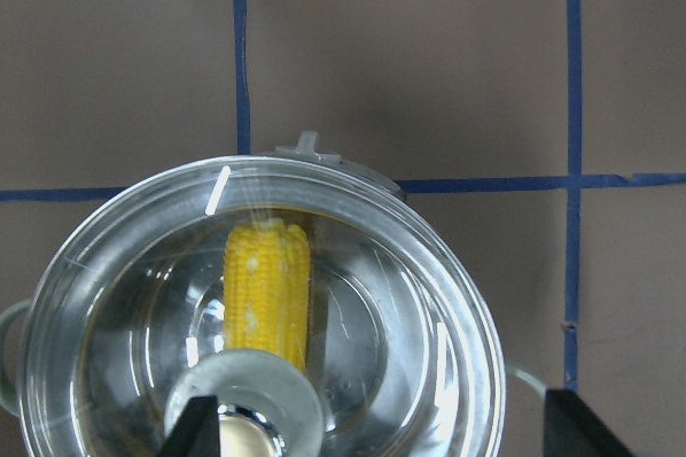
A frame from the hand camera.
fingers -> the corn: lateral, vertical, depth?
Left: 5.5 centimeters, up: 1.9 centimeters and forward: 14.7 centimeters
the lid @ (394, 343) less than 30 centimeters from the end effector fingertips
Yes
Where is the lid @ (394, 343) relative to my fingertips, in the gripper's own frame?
Right: 2.4 centimeters, down: 5.3 centimeters and forward: 20.0 centimeters
